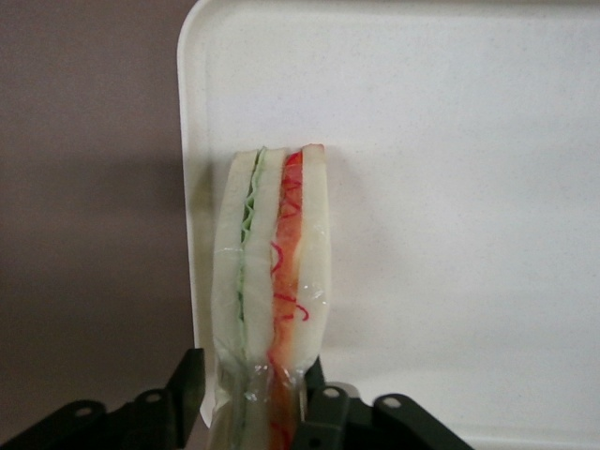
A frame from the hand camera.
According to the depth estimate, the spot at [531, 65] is 180 mm from the camera.
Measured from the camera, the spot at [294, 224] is 155 mm away.
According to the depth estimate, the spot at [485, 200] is 199 mm from the camera.
